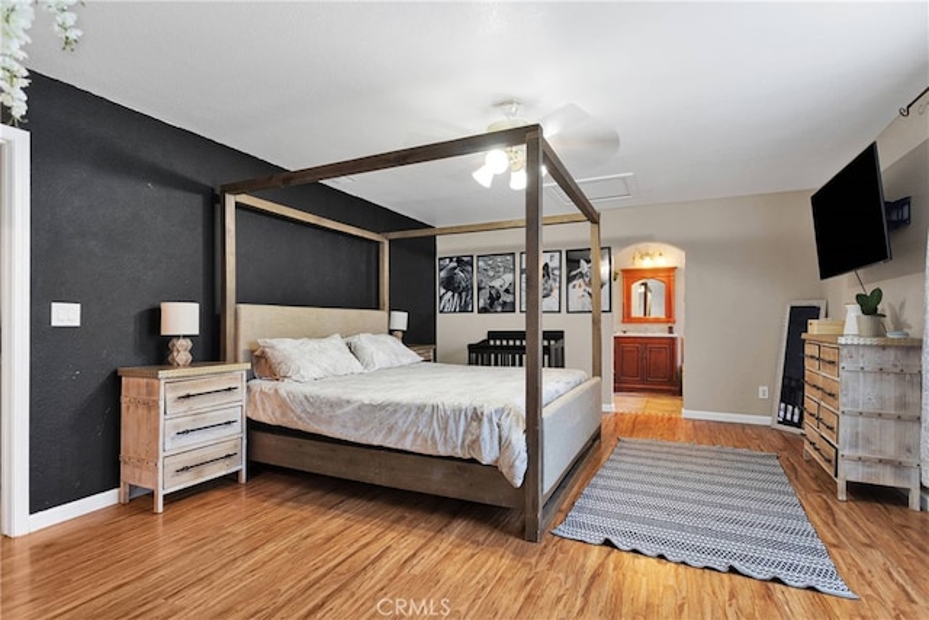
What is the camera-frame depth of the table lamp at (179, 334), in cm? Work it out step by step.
Opposite edges: (179, 301), (179, 367)
Physical span across the view ≈ 41.0 cm
Span in pixels = 367 - 301 = 66 px
Focal length ≈ 460 px
Depth = focal length × physical span / span in pixels = 460 × 41.0 / 66 = 285.8 cm
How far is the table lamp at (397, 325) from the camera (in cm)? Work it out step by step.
Opposite edges: (401, 310), (399, 340)
Physical span across the view ≈ 33.6 cm
Span in pixels = √((401 - 399)² + (340 - 310)²) = 30 px
Depth = focal length × physical span / span in pixels = 460 × 33.6 / 30 = 515.2 cm
